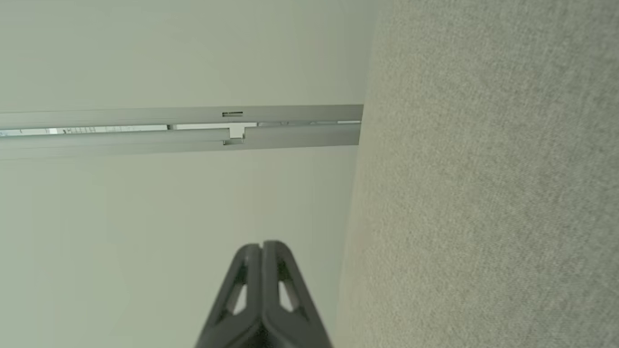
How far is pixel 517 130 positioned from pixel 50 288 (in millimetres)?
808

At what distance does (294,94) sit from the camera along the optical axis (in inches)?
28.87

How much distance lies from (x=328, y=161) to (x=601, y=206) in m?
0.629

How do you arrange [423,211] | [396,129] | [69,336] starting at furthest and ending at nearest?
[69,336], [396,129], [423,211]

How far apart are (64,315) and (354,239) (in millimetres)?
636

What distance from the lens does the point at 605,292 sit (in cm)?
16.5

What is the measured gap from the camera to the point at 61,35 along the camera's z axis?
0.602m

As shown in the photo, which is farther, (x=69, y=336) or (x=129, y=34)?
(x=69, y=336)

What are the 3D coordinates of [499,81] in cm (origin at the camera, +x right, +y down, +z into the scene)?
(8.7, -4.2, 22.4)

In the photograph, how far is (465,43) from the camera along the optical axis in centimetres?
25.4

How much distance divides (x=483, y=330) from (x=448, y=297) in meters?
0.034

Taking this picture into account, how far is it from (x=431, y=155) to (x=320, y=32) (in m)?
0.462

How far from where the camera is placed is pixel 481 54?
0.239 m

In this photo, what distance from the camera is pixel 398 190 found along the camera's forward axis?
13.30 inches

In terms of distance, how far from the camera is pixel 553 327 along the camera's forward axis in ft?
0.614

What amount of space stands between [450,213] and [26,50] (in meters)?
0.615

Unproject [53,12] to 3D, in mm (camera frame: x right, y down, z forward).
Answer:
(-348, -223, 586)

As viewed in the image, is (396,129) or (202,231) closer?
(396,129)

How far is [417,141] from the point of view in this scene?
0.308 m

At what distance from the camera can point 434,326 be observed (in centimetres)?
27.7

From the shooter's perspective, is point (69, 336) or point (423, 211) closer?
point (423, 211)

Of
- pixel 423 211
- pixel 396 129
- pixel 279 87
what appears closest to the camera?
pixel 423 211

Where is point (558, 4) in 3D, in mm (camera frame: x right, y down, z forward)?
(94, -64, 189)
